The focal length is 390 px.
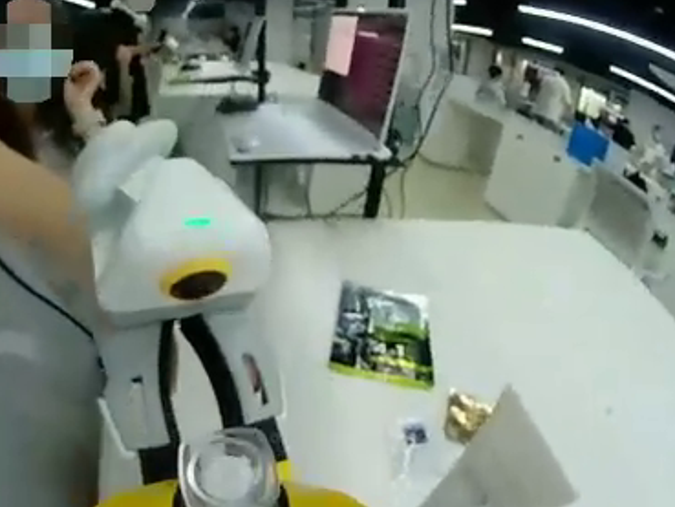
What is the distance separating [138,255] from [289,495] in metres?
0.09

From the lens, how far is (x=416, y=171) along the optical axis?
10.920 ft

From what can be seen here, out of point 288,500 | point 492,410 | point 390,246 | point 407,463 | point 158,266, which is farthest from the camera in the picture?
point 390,246

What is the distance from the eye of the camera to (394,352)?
424 mm

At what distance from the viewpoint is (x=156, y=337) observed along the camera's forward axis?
0.16m

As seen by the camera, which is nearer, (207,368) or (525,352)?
(207,368)

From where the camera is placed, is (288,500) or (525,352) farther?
(525,352)

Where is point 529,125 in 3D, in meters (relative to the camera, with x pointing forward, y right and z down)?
(2.900, 1.684, -1.112)

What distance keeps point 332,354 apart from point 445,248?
0.35m

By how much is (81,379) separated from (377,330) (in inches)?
13.15

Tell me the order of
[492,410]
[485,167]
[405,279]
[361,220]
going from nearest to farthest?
[492,410] → [405,279] → [361,220] → [485,167]

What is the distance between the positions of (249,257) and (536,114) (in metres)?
4.33

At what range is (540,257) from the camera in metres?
0.74

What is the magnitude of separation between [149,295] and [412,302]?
41.6 cm

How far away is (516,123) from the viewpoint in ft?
9.14

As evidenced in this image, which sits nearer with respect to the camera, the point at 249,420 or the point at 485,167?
the point at 249,420

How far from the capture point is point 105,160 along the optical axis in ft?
0.39

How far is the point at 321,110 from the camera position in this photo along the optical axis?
2.653 feet

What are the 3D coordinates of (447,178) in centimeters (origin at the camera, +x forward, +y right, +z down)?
(334.8, 99.9, -67.8)

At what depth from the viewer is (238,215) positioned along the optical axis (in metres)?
0.14

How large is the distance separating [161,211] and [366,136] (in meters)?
0.57

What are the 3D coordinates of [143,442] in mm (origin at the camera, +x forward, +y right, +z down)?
(140, -83, 83)

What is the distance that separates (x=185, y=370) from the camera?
349 mm
